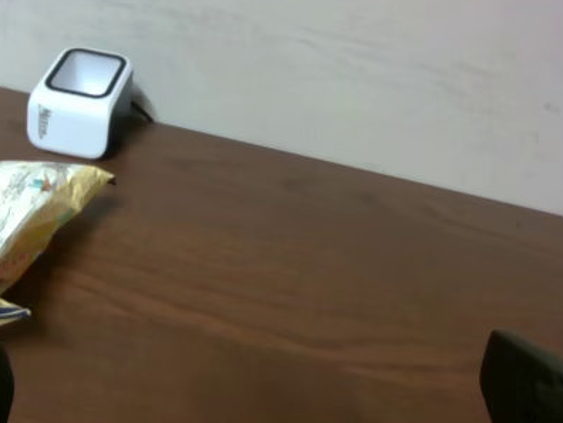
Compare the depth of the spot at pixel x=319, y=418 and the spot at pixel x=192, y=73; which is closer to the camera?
the spot at pixel x=319, y=418
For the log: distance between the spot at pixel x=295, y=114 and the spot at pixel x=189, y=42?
approximately 0.160 m
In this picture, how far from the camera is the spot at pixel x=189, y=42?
approximately 0.565 m
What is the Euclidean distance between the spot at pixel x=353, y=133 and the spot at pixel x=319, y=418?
approximately 0.402 m
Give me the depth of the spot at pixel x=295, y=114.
approximately 0.602 m
